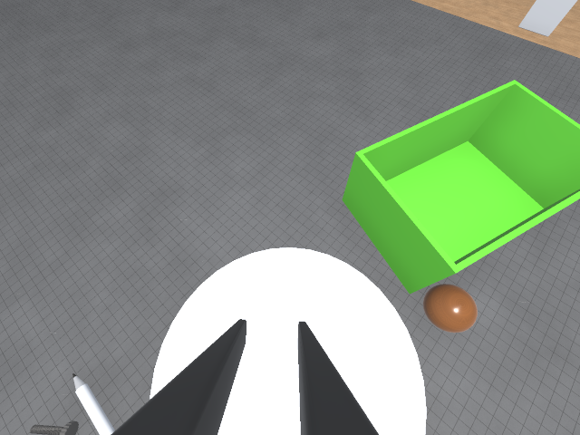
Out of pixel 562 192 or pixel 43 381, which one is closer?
pixel 43 381

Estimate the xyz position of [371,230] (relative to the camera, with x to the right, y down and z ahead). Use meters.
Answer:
(0.089, 0.014, 0.280)

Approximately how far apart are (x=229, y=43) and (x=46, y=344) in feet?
1.695

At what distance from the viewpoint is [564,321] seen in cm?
24.7

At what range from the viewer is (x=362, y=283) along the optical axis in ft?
0.828

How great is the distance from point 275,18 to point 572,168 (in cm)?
52.8

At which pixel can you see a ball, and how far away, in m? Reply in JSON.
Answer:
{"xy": [449, 308], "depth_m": 0.218}

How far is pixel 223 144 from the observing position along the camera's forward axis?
0.364 meters

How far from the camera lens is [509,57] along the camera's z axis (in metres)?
0.423

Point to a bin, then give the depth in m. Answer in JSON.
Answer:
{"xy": [464, 182], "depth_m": 0.316}

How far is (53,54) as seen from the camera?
1.571 ft

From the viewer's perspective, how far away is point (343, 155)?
1.137 ft

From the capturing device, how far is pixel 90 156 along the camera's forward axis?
14.32 inches

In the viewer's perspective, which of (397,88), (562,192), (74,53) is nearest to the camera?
(562,192)

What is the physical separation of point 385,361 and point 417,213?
16.5cm

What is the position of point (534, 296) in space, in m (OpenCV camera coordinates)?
(0.247, 0.080, 0.258)

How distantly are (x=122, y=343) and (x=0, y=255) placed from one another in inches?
7.86

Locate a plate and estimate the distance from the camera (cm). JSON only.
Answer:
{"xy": [272, 341], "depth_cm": 24.5}

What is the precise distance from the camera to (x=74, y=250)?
11.81 inches

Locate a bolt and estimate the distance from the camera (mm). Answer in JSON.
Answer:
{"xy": [56, 430], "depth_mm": 217}

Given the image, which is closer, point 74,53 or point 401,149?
point 401,149
